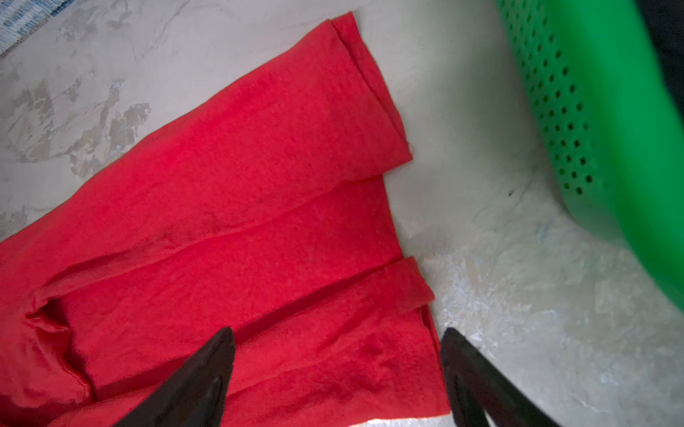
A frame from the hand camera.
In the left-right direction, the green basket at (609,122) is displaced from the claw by 9.1 centimetres to the right.
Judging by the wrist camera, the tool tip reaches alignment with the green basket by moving up.
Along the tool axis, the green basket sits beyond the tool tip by 2.0 centimetres.
